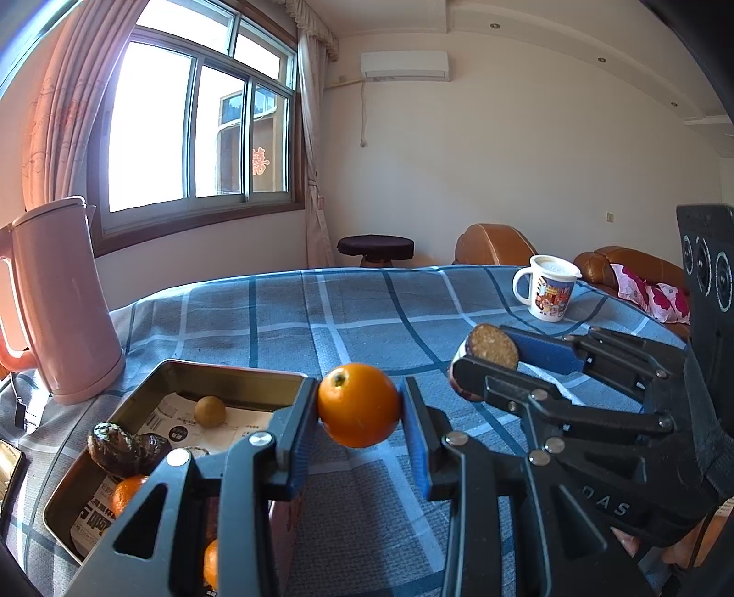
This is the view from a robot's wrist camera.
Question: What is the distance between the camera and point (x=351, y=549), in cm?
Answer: The camera sees point (x=351, y=549) at a depth of 12.0 cm.

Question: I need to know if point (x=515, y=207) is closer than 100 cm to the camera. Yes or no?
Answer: No

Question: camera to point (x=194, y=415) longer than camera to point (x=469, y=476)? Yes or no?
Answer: Yes

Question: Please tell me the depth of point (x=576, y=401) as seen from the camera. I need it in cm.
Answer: The scene depth at point (x=576, y=401) is 21.6 cm.

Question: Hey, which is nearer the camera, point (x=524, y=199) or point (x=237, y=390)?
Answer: Between point (x=237, y=390) and point (x=524, y=199), the nearer to the camera turns out to be point (x=237, y=390).

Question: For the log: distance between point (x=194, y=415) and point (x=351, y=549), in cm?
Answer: Taking depth into account, point (x=194, y=415) and point (x=351, y=549) are 16.1 cm apart.

